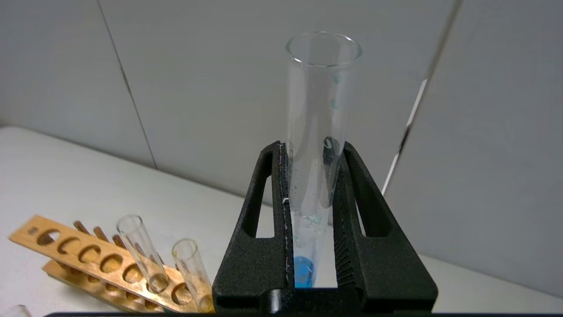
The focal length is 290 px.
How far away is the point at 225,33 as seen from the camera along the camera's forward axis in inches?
12.68

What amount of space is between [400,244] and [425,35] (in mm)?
212

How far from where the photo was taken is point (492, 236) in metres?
0.359

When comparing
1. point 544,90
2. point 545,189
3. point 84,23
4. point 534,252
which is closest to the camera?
point 544,90

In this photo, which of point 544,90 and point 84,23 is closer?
point 544,90

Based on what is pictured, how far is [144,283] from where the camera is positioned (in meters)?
0.287

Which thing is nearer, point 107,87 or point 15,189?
point 107,87

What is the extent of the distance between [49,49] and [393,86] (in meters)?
0.515

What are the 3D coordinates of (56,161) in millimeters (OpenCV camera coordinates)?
(-445, -1, 555)

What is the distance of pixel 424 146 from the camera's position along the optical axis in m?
0.316

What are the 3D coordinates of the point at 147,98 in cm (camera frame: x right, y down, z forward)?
(-20.8, -9.7, 43.6)

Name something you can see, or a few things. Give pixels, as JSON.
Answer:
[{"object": "tube", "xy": [314, 145]}]

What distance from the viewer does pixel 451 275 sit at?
1.314 feet

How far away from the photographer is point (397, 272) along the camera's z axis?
0.104 meters

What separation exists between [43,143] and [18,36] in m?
0.233

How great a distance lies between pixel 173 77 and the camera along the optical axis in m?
0.390

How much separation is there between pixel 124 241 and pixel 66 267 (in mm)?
231

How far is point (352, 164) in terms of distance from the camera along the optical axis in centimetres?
16.5
